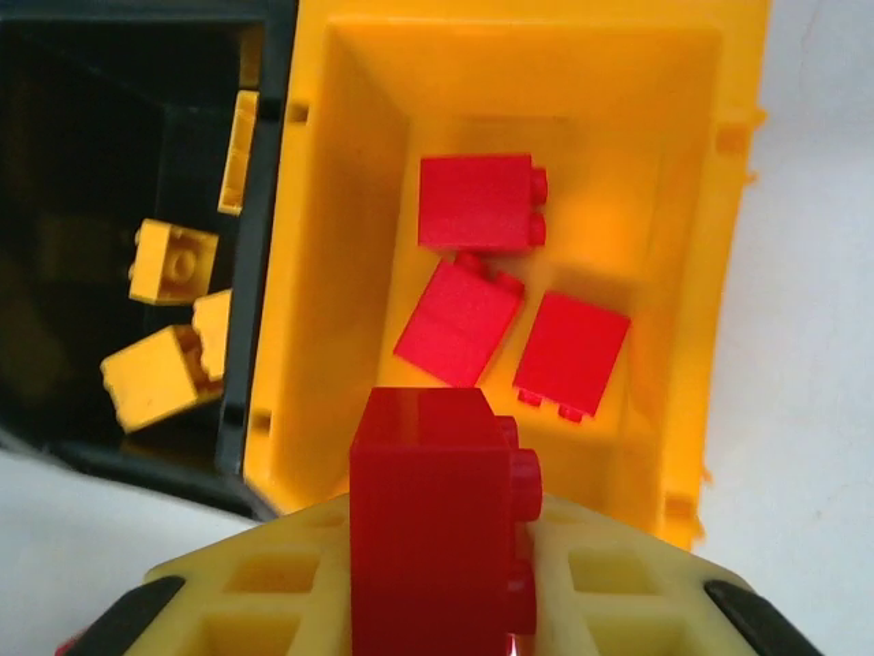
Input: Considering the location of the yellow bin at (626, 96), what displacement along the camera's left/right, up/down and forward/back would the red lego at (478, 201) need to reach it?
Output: right by 4 cm / up by 3 cm / back by 2 cm
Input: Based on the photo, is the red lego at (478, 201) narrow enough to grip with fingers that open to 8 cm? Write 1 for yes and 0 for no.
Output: 1
